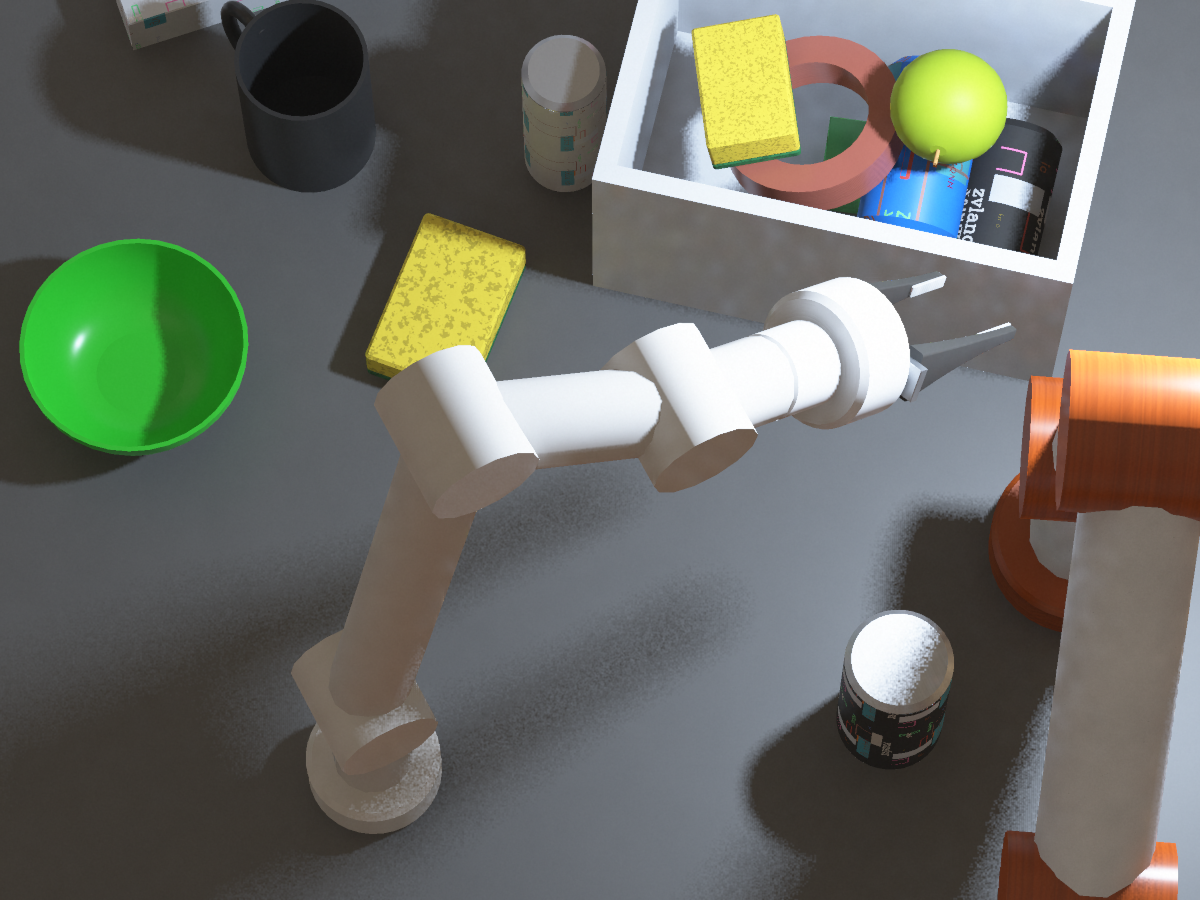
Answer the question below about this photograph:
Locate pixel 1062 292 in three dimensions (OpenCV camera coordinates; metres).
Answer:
(0.282, -0.096, 3.065)

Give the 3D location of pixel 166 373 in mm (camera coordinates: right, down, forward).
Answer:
(-277, -49, 3208)

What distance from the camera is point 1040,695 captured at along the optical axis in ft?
10.285

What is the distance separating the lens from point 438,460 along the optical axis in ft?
8.617

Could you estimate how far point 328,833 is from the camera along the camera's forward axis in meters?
3.104

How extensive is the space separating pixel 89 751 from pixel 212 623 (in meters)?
0.112

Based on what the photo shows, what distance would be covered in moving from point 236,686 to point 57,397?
0.220 m

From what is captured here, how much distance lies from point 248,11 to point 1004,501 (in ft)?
1.874

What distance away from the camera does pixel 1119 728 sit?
2677 mm

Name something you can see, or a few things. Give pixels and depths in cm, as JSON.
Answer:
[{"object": "sponge", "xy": [746, 92], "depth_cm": 312.1}]

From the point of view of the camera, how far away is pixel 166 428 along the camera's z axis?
3.190 metres

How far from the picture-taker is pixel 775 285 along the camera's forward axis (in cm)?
316.1

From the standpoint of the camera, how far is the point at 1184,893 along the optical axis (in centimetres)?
309.0

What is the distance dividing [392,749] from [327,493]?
26.1cm

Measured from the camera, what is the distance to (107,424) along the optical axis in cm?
319.2

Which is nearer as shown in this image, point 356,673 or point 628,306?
point 356,673
